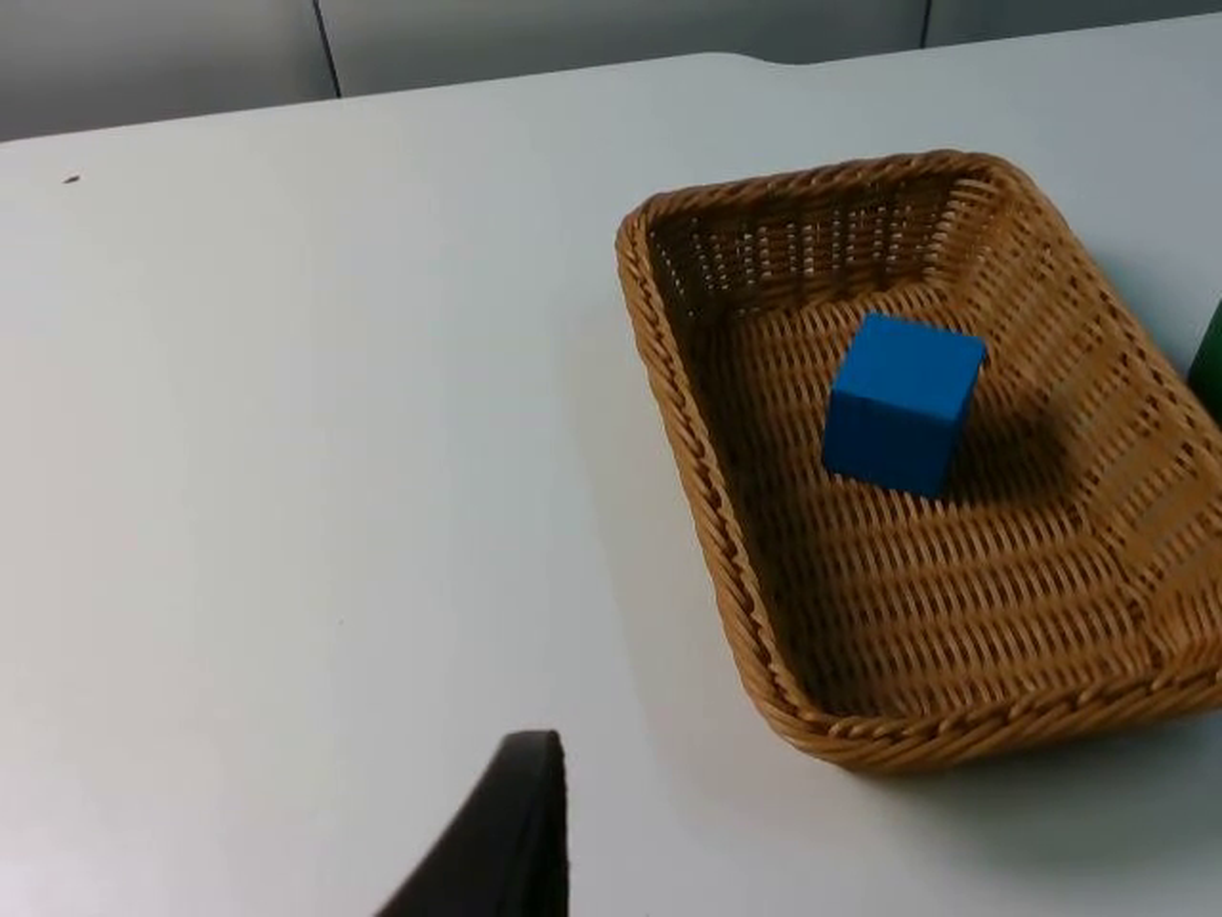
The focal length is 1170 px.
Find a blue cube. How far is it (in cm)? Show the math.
Position in the image: (902, 390)
Edge pixels: (875, 482), (922, 324)
Size in pixels = √((922 - 875)² + (482 - 324)²) = 165 px
True size ≈ 6.9 cm
Depth = focal length · true size / size in pixels = 1170 · 6.9 / 165 = 48.9 cm
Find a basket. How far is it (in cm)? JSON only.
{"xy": [1037, 606], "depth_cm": 46.6}
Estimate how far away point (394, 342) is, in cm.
60.8
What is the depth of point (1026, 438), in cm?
52.2
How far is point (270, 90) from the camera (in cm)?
82.0
